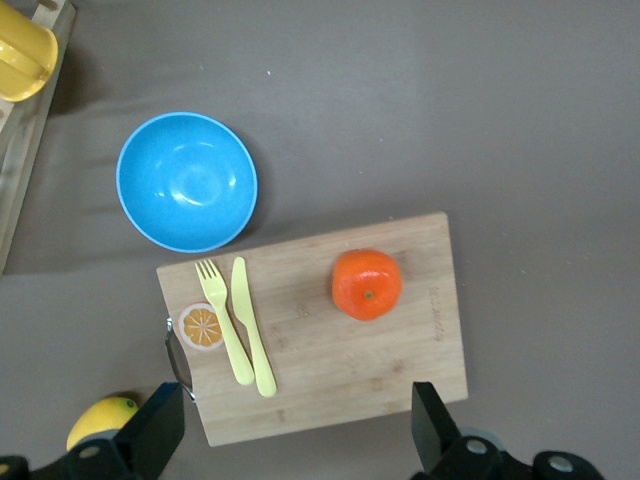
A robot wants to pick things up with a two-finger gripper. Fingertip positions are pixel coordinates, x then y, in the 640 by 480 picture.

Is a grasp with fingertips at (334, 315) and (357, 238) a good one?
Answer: Yes

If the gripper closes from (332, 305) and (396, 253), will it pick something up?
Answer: Yes

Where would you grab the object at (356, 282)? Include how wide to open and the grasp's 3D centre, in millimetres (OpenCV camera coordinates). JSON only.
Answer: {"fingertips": [[327, 299], [403, 263]], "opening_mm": 90, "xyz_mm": [45, 40, 416]}

